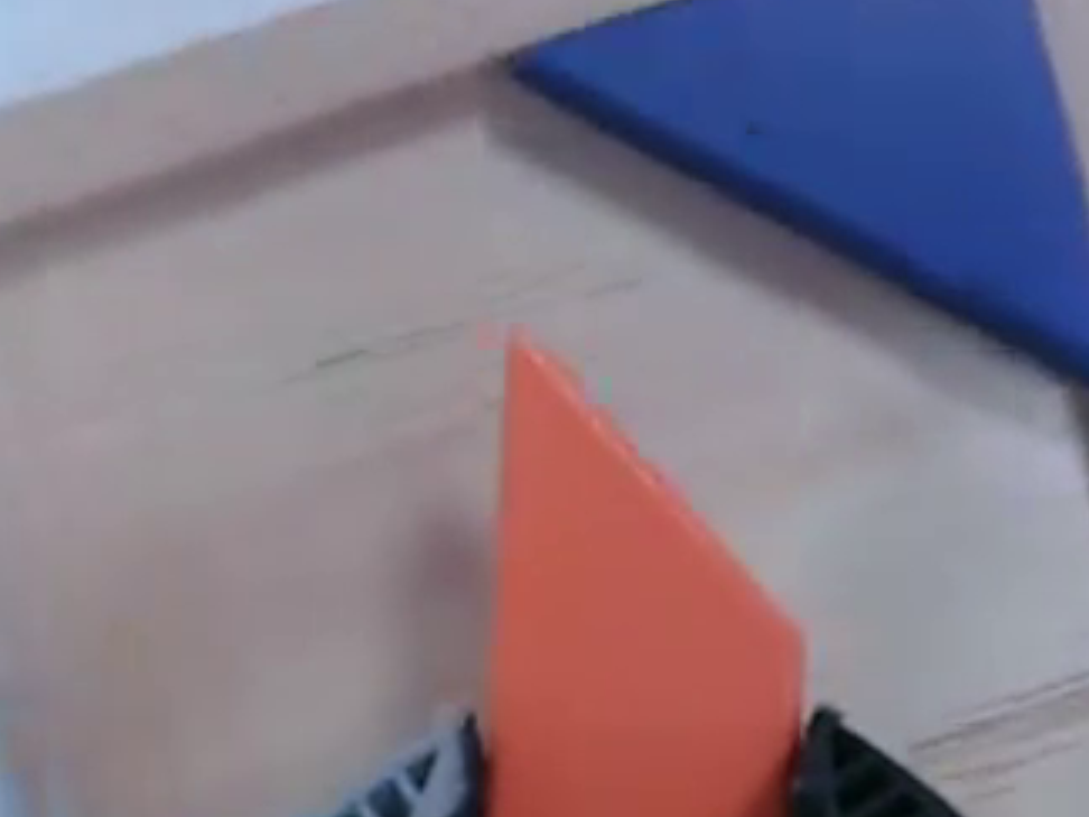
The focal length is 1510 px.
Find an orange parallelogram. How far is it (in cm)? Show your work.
Location: (636, 781)
Endpoints: (492, 778), (787, 794)
Size in the image = sqrt((787 - 492)**2 + (794 - 778)**2) = 295 px
Physical size ~ 2.3 cm
Depth = focal length * physical size / size in the image = 1510 * 2.3 / 295 = 11.8 cm
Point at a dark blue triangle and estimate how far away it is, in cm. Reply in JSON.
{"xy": [889, 109], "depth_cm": 14.0}
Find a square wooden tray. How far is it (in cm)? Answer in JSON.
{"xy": [455, 5], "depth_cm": 13.8}
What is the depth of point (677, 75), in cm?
13.9
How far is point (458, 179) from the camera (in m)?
0.143
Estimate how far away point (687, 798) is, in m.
0.116
